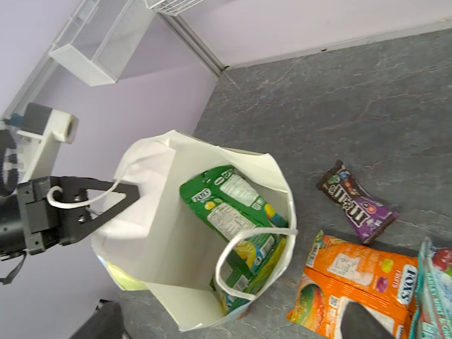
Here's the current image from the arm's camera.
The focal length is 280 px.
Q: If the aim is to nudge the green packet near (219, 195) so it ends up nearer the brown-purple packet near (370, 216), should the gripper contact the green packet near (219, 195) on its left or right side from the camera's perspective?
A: left
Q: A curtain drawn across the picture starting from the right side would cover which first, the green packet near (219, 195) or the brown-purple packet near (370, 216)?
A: the brown-purple packet
